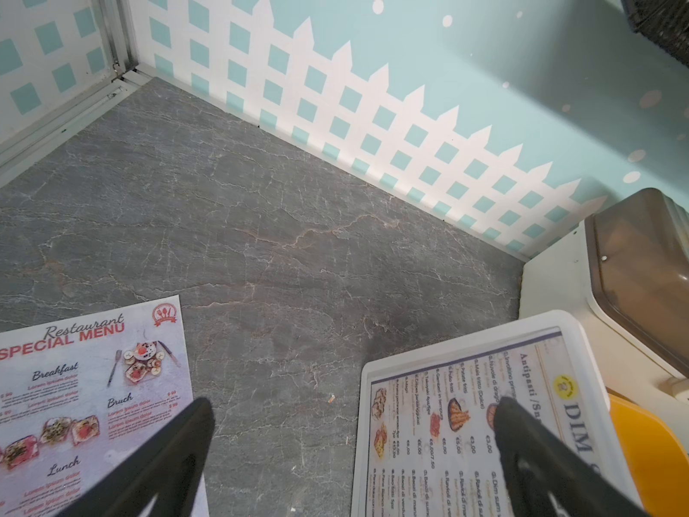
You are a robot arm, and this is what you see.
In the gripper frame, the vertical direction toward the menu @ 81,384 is down.
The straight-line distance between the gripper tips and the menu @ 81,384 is 0.274 metres.
